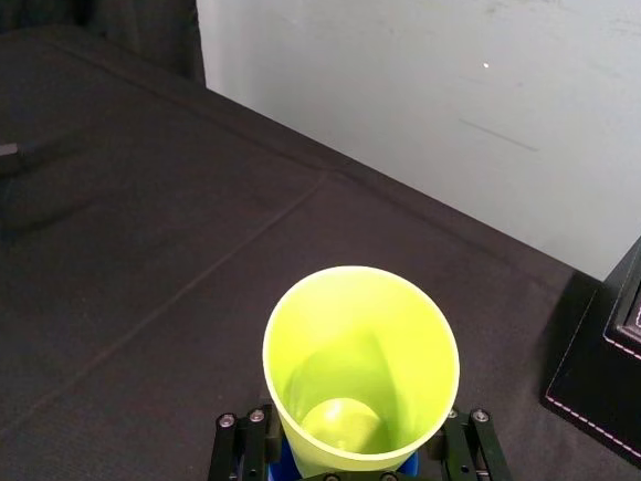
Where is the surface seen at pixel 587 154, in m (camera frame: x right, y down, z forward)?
(0.359, -0.116, 0.580)

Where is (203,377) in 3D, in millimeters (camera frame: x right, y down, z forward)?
(-80, 94, 298)

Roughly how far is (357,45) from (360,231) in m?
0.44

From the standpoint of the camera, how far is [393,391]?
0.17 m

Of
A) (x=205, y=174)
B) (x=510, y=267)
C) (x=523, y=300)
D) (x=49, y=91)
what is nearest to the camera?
(x=523, y=300)

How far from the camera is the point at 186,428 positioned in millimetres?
273

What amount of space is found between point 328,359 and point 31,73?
2.091ft

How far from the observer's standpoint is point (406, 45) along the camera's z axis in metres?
0.67

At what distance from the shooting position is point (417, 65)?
674mm

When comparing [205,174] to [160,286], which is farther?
[205,174]

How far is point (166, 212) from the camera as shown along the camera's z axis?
0.41m

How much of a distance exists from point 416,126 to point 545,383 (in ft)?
1.69

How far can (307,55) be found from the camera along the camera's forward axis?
0.80 metres

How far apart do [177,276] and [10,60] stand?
19.64 inches

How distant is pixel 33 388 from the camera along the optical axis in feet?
0.93

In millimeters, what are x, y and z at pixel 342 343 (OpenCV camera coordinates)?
(9, 41, 172)

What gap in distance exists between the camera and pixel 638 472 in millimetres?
272

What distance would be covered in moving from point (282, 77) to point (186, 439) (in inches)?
29.65

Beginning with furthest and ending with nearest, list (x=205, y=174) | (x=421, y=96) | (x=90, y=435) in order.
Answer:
1. (x=421, y=96)
2. (x=205, y=174)
3. (x=90, y=435)

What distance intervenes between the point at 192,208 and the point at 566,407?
13.64 inches

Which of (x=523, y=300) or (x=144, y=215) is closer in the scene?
(x=523, y=300)

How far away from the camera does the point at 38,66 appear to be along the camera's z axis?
60.5cm
